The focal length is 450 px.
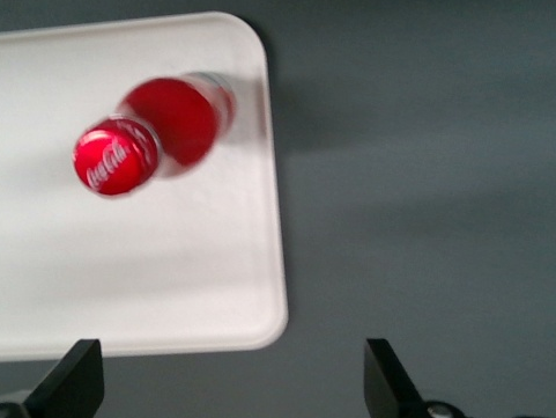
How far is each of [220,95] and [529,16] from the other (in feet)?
0.726

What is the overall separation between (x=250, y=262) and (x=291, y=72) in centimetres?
15.1

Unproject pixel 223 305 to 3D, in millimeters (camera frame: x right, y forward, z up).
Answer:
(-46, 375, -80)

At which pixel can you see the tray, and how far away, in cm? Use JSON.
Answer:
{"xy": [20, 263], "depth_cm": 36.2}

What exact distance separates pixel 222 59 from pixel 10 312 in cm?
28.3

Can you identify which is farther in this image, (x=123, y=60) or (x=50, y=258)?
(x=50, y=258)

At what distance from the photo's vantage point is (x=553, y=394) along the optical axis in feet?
1.354

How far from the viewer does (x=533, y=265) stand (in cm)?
37.0

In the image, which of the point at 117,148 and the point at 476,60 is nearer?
the point at 117,148

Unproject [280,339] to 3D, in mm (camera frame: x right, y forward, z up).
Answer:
(2, 391, -114)

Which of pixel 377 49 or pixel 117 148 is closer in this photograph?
pixel 117 148

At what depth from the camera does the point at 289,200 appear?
34.9 centimetres

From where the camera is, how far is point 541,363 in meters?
0.401

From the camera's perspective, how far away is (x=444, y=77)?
0.320m

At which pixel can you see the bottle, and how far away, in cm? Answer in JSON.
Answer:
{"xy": [177, 119], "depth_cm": 20.4}

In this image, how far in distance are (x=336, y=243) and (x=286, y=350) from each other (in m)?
0.109

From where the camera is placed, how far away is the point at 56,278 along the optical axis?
36.8 cm

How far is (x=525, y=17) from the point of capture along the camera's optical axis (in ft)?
1.012

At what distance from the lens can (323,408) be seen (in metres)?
0.416
